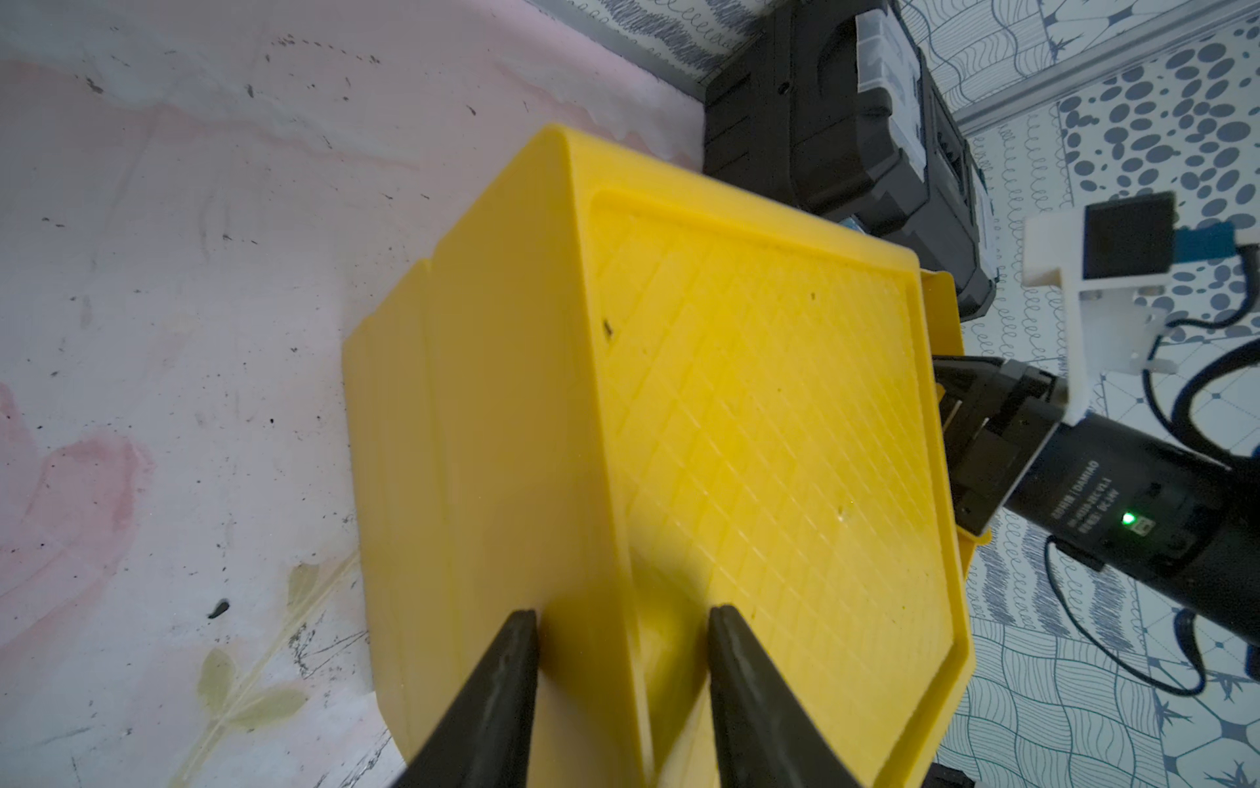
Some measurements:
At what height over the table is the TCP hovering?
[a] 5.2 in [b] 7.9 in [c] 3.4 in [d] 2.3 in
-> [b]
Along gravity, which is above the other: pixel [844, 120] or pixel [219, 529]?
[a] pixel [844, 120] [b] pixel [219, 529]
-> [a]
